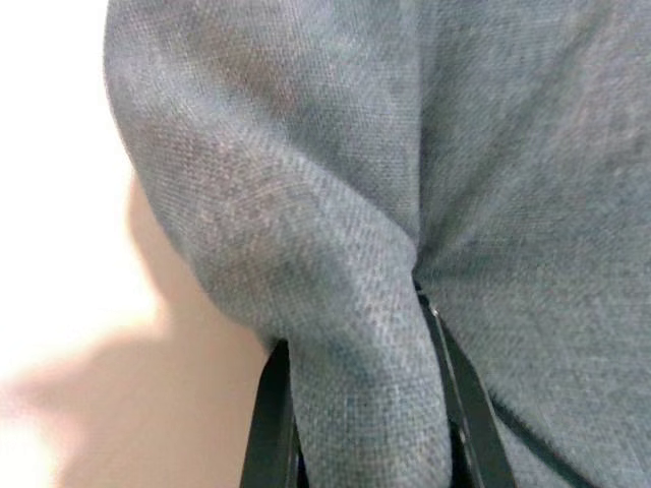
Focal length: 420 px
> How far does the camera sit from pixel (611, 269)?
around 81 millimetres
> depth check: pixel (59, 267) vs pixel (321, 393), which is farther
pixel (59, 267)
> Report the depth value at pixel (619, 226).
around 80 millimetres
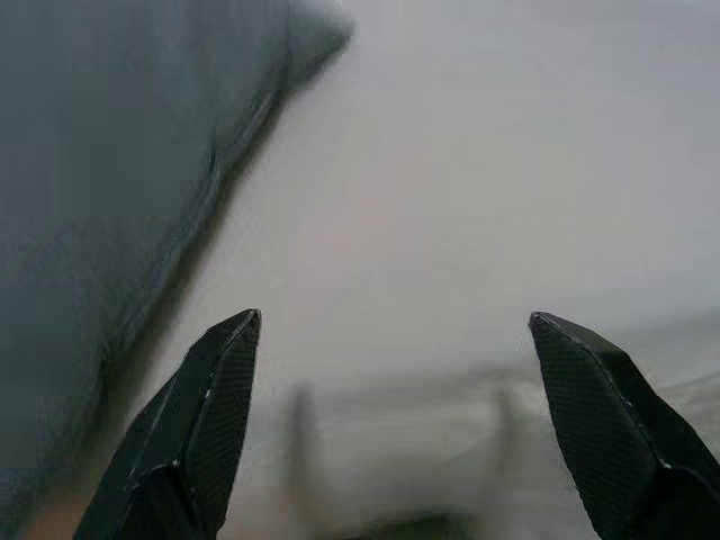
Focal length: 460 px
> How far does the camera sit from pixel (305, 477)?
around 185 millimetres
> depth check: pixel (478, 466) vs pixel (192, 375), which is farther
pixel (478, 466)
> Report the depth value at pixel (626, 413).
around 74 millimetres
